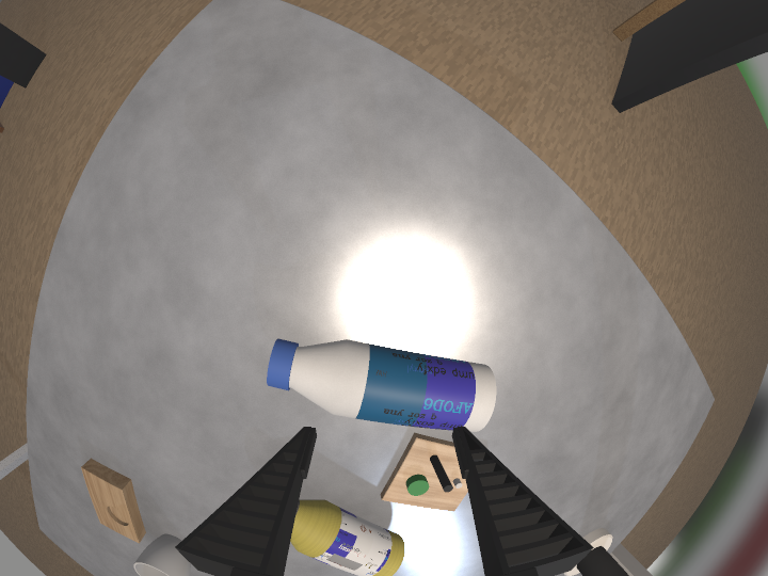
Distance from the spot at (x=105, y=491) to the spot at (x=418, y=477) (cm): 31 centimetres
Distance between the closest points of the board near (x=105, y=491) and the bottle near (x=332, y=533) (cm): 15 centimetres
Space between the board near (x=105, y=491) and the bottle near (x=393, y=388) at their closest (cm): 22 centimetres
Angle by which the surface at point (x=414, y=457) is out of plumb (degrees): 89 deg
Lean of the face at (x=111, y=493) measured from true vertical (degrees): 90 deg
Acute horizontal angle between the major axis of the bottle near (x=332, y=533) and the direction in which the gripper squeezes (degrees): 41 deg
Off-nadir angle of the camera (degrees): 9 deg
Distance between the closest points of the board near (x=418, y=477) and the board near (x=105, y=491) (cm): 25 centimetres
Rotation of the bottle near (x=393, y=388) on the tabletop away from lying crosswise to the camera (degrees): 13 deg
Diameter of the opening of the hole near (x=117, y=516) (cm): 3 centimetres
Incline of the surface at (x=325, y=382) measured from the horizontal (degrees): 23 deg
